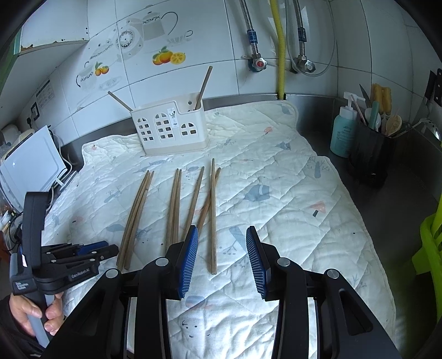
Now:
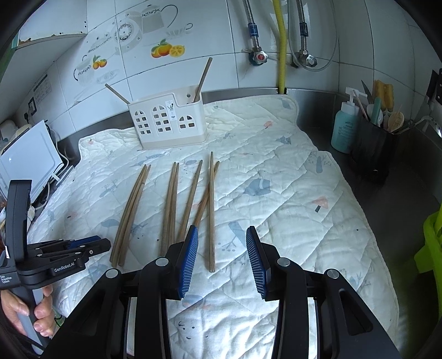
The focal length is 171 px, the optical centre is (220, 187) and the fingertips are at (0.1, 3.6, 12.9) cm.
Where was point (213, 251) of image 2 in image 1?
[215, 255]
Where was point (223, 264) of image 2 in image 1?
[224, 266]
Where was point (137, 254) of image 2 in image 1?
[142, 258]
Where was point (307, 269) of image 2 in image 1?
[307, 269]
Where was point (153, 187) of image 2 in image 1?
[156, 193]
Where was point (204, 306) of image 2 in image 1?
[206, 306]
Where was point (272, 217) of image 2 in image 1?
[271, 222]
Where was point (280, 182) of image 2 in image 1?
[279, 188]
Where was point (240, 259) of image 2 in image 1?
[240, 262]
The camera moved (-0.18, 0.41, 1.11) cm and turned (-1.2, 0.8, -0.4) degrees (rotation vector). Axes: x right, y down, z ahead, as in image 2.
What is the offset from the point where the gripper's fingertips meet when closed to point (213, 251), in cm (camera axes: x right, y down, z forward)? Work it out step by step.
Match in image 1: (215, 255)
Lens distortion: small
With the camera's turn undone = (215, 255) rotated by (1.2, -0.8, 0.4) degrees = (212, 251)
Shift in x = 212 - 213 = -1 px, too small to triangulate
Depth ~ 18.7 cm
Right of the camera ~ -0.8 cm
Down from the camera ~ 7.4 cm
Offset = (right, down, depth) - fingertips = (-0.8, 7.4, 18.7) - (0.1, 3.6, 12.9) = (-0.9, 3.8, 5.8) cm
Between the fingers? no
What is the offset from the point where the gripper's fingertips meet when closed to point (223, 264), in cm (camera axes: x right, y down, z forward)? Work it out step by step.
Match in image 1: (224, 266)
Lens distortion: small
With the camera's turn undone = (224, 266) rotated by (1.2, -0.8, 0.4) degrees = (221, 262)
Shift in x = 221 - 223 = -2 px, too small to triangulate
Depth ~ 17.8 cm
Right of the camera ~ 0.4 cm
Down from the camera ~ 8.6 cm
Offset = (right, down, depth) - fingertips = (0.4, 8.6, 17.8) - (0.1, 3.6, 12.9) = (0.3, 5.0, 4.9) cm
Between the fingers? no
